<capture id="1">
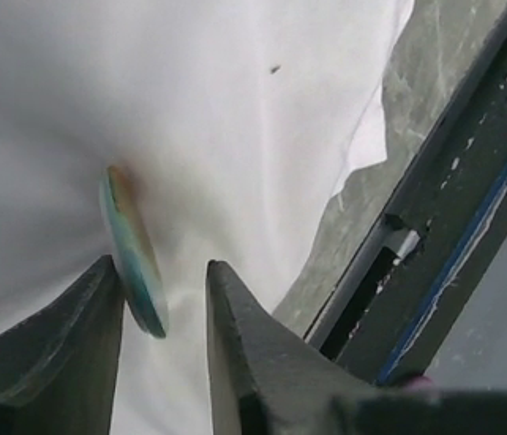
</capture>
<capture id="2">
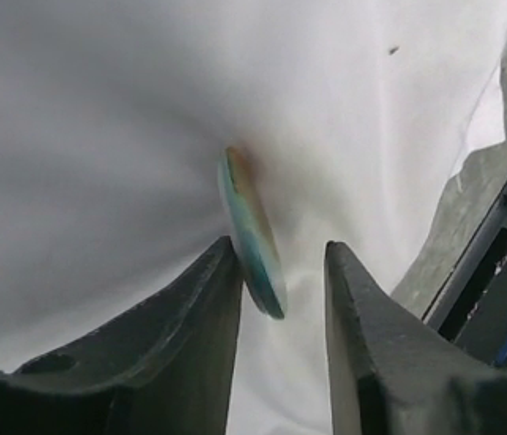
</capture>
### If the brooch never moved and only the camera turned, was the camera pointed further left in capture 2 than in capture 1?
yes

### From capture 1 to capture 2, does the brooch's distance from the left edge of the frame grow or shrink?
grow

